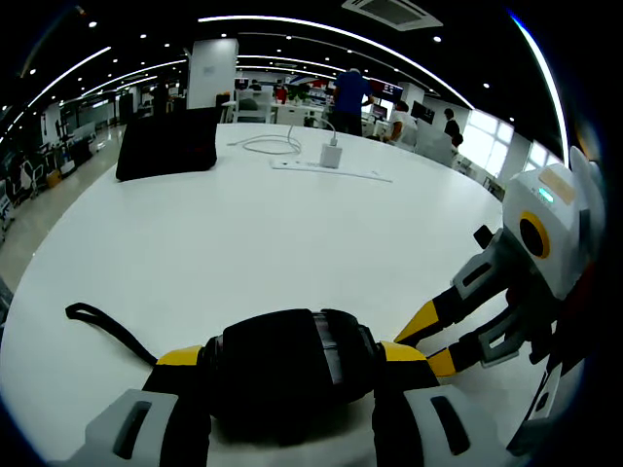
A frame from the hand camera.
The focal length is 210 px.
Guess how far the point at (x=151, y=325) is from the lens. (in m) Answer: 0.131 m
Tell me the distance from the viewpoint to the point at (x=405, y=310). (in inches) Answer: 7.2 in
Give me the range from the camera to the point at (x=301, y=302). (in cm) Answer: 17.7 cm
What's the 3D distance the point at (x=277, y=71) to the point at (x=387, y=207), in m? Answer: 6.536 m
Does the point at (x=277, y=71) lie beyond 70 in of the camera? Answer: yes
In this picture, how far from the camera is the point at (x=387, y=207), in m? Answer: 0.344 m
